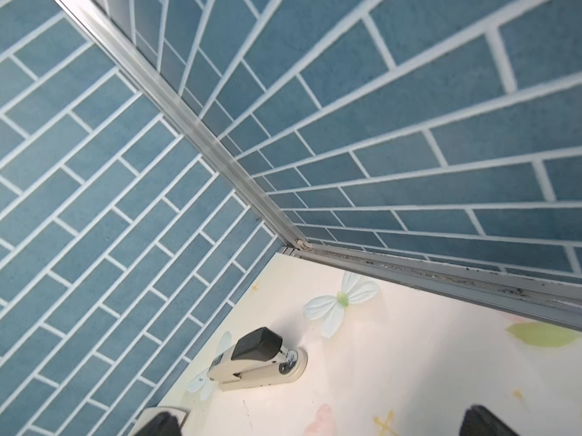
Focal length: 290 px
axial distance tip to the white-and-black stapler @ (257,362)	18.8 centimeters
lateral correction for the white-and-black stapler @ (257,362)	left
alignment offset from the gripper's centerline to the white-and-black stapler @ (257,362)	left 6.1 centimeters, then down 17.8 centimeters
